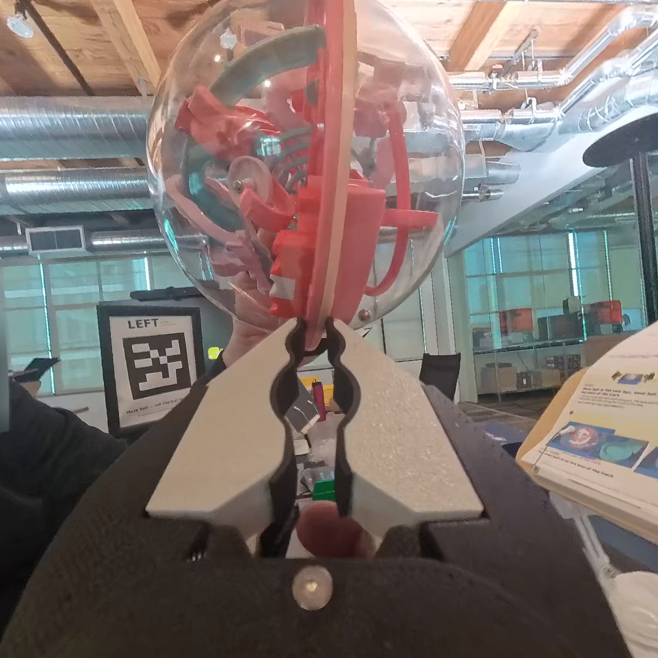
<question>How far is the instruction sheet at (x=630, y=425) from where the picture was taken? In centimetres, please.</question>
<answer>Roughly 47.1 cm from the viewpoint.</answer>
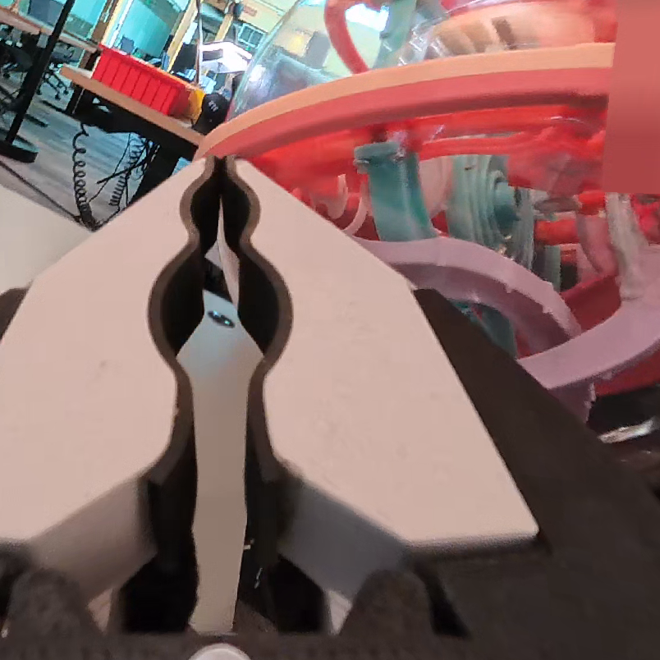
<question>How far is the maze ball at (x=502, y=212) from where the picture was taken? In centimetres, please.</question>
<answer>Roughly 14.2 cm from the viewpoint.</answer>
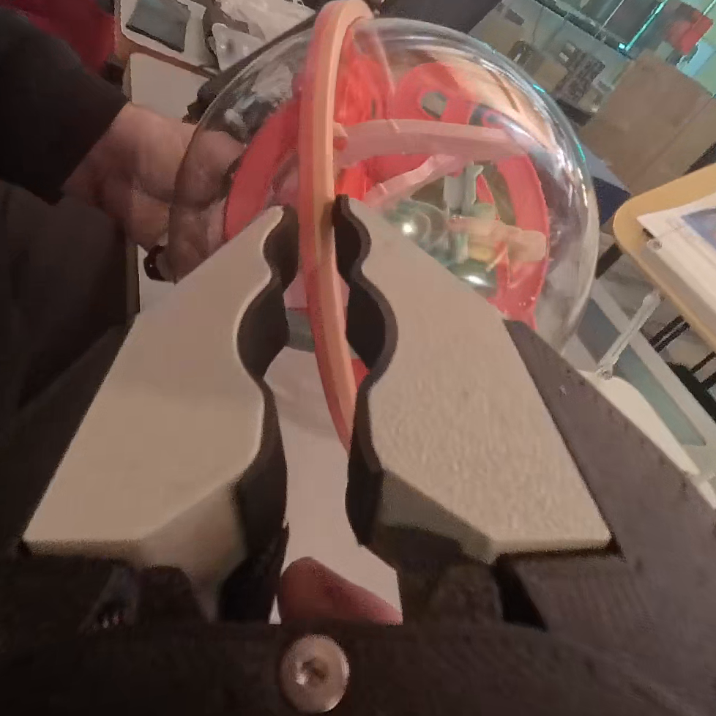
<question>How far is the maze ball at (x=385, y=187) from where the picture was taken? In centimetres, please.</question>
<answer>Roughly 16.0 cm from the viewpoint.</answer>
